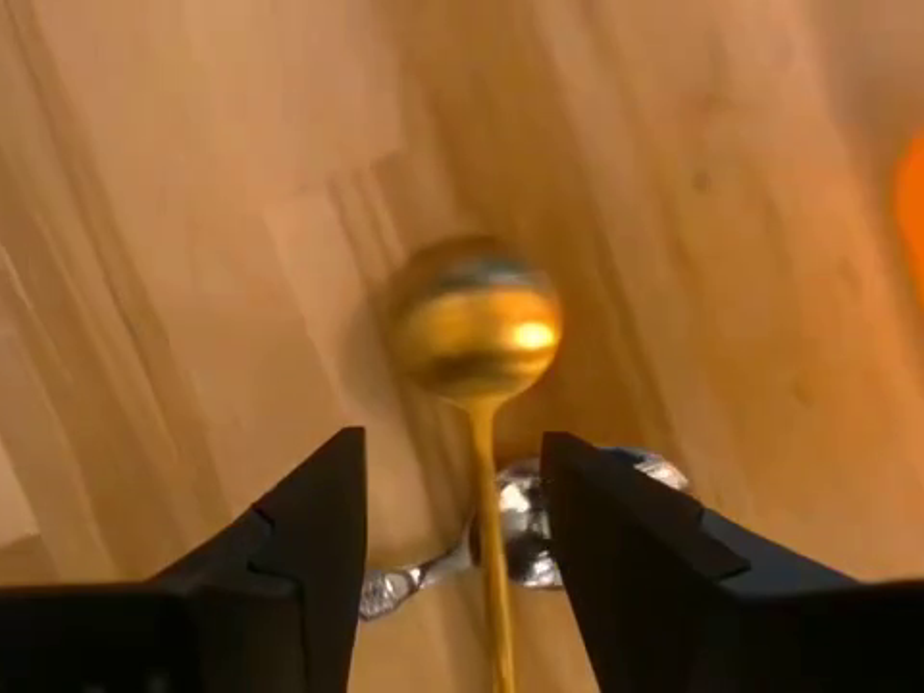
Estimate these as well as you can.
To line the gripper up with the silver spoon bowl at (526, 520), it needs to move 18 mm to the right.
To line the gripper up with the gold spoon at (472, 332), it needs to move 4 mm to the right.
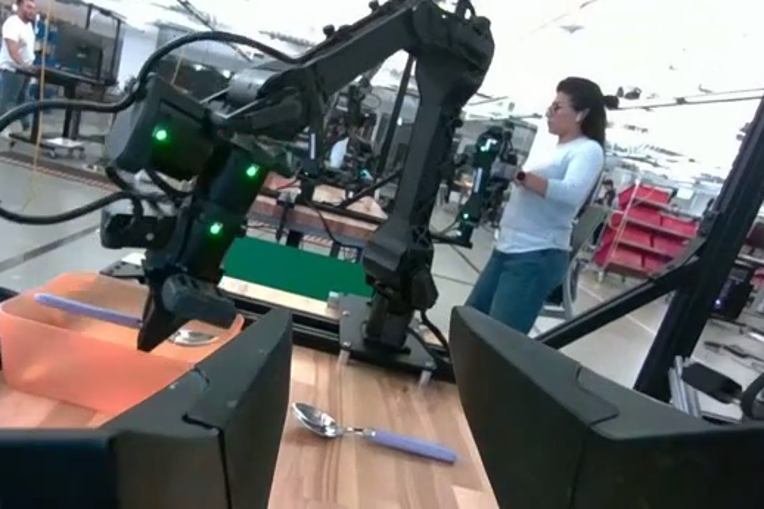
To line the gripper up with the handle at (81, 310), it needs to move 259 mm to the left.
